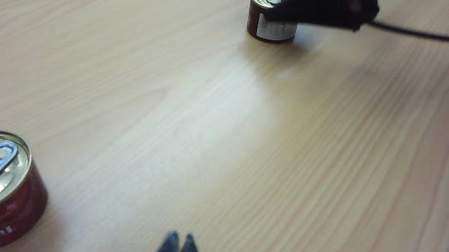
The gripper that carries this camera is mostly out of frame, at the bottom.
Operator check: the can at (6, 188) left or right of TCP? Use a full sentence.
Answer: Measured against the claw, the can at (6, 188) lies left.
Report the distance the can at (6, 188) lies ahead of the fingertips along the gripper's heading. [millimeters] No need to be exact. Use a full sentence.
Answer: For the fingertips to be even with the can at (6, 188), the arm must advance 66 mm.
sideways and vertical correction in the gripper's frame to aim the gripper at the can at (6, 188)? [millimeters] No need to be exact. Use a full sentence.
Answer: The sideways and vertical offset from the gripper's axis to the can at (6, 188) is 96 mm to the left and 39 mm down.
